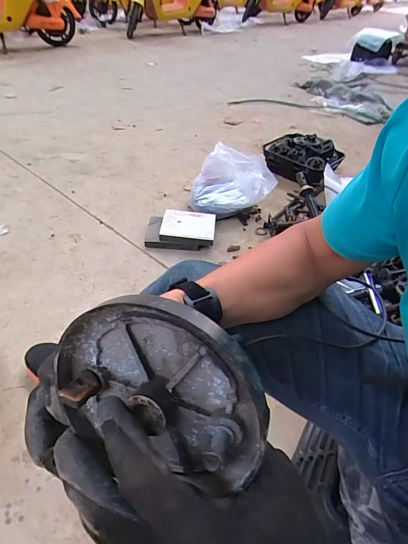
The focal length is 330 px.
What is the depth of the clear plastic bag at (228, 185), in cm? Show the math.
Endpoints: (203, 163), (274, 188)
Physical size ≈ 29.9 cm
Size in the image = √((274 - 203)² + (188 - 163)²) = 75 px
Depth = focal length · physical size / size in the image = 330 · 29.9 / 75 = 131.6 cm
